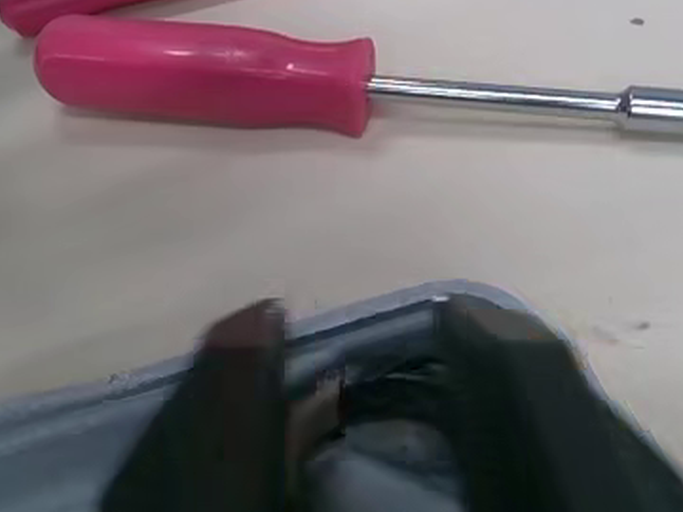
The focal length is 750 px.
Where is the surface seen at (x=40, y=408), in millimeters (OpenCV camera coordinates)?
(-51, 26, 122)

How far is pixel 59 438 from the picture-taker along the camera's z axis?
0.405 feet

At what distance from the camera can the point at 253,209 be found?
181mm

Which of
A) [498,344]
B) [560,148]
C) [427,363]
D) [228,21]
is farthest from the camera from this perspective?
[228,21]

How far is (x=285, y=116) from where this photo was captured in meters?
0.190

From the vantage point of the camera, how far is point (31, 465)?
126 millimetres

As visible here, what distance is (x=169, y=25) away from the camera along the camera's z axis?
188 mm

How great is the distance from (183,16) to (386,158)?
0.295ft

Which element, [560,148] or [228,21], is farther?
[228,21]

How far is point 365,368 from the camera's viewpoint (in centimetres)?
11.0

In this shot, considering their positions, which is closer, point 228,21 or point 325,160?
point 325,160

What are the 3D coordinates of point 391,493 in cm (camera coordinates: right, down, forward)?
(0.7, 3.3, 10.5)

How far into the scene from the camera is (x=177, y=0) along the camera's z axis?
0.763 ft

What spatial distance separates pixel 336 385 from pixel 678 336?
76 millimetres

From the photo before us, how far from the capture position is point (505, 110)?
182mm

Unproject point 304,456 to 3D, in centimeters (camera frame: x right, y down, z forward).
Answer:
(-0.5, 2.8, 10.6)

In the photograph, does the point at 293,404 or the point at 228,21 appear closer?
the point at 293,404

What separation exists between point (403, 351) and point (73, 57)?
0.127 m

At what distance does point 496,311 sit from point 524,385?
2.3 centimetres

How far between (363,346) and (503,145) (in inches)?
3.54

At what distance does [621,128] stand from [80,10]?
0.525 feet

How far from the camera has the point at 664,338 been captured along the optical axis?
148mm

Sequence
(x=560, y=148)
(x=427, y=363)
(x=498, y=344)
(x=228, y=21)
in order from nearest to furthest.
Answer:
(x=498, y=344) < (x=427, y=363) < (x=560, y=148) < (x=228, y=21)
